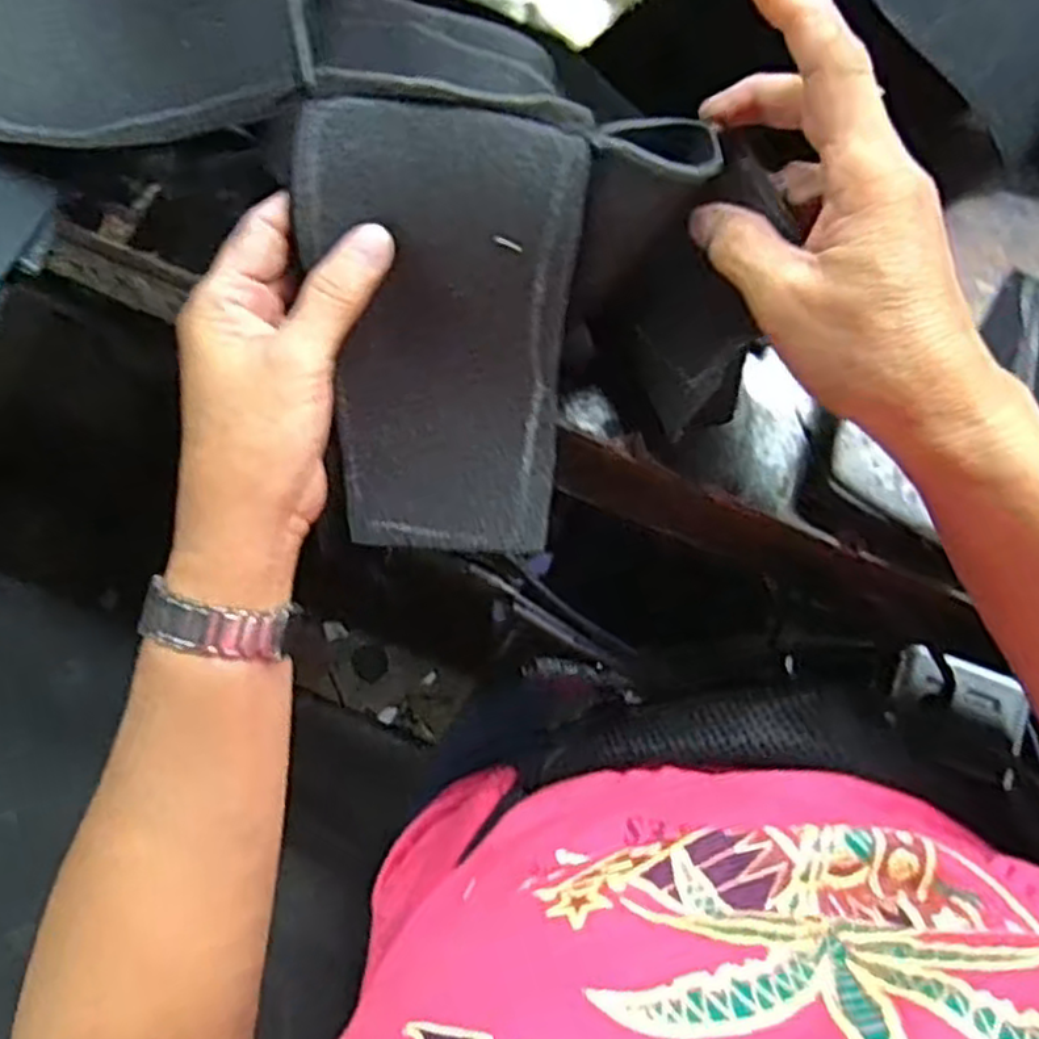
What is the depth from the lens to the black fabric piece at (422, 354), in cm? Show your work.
Opposite edges: (444, 105), (444, 553)
Physical size parallel to the image plane ≈ 17.2 cm
Size in the image = 553 − 105 = 448 px
Focal length ≈ 900 px
Depth = focal length × physical size ÷ size in the image = 900 × 17.2 ÷ 448 = 34.6 cm
